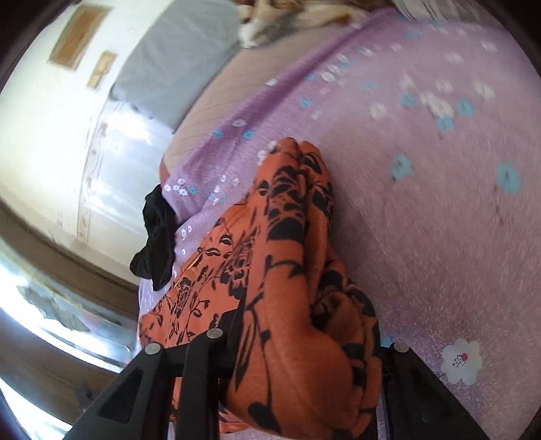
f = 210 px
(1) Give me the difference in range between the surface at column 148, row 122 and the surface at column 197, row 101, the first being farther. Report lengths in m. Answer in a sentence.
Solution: Behind the surface at column 197, row 101, at a greater camera distance, sits the surface at column 148, row 122, by 0.129 m.
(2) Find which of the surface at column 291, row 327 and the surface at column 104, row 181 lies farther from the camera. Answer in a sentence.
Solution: Of the surface at column 291, row 327 and the surface at column 104, row 181, the one farther from the camera is the surface at column 104, row 181.
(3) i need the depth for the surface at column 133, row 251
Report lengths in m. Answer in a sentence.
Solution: The scene depth at the surface at column 133, row 251 is 1.060 m.
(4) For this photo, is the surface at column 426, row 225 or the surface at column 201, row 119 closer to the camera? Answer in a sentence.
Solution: Between the surface at column 426, row 225 and the surface at column 201, row 119, the lens is nearest to the surface at column 426, row 225.
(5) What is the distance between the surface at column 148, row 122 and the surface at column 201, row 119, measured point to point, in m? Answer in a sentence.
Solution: The real-world distance between the surface at column 148, row 122 and the surface at column 201, row 119 is approximately 0.370 m.
